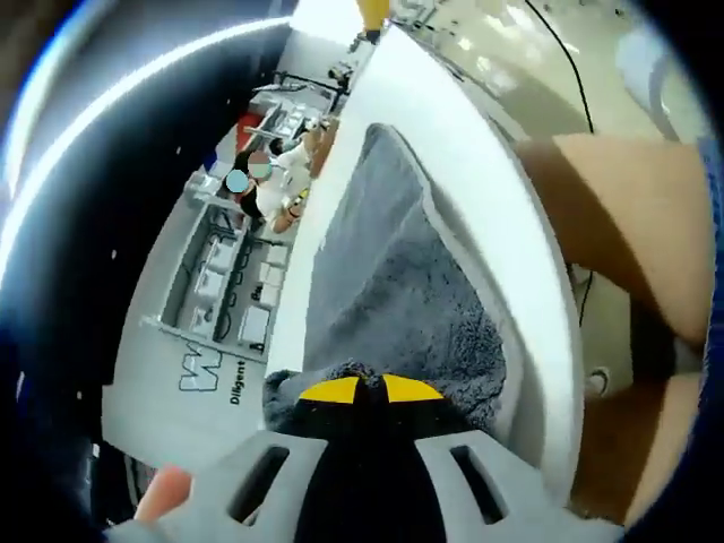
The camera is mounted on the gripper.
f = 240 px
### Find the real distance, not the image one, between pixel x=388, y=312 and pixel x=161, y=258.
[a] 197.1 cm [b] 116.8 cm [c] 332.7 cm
[c] 332.7 cm

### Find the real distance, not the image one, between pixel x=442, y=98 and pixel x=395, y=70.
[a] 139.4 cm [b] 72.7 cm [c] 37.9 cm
[c] 37.9 cm

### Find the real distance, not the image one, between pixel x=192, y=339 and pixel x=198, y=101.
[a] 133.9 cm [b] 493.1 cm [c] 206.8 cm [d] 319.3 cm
[d] 319.3 cm

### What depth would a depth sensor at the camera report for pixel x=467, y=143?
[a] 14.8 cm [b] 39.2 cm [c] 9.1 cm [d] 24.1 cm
[a] 14.8 cm

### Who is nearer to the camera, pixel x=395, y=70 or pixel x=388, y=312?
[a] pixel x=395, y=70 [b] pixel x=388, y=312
[b] pixel x=388, y=312

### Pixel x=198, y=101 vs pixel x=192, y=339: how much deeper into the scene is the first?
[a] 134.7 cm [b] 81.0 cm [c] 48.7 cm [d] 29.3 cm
[c] 48.7 cm

